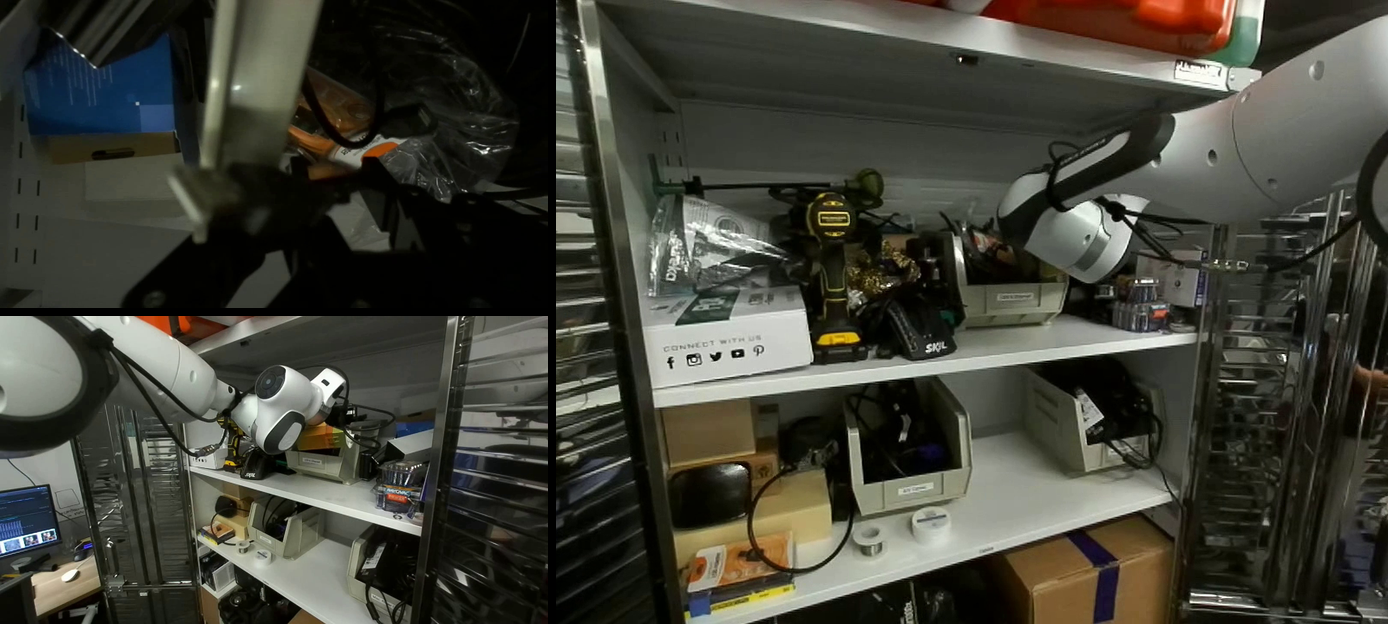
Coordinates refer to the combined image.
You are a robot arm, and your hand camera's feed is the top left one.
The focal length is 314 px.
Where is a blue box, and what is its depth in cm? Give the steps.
Location: (102, 85)
Endpoints: (26, 104), (173, 92)
Apparent span = √((173 - 26)² + (104 - 92)²) = 147 px
True span ≈ 10.8 cm
Depth = focal length · true span / apparent span = 314 · 10.8 / 147 = 23.1 cm
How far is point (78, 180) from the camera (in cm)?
31.7
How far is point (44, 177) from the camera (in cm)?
31.6
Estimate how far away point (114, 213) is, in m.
0.330
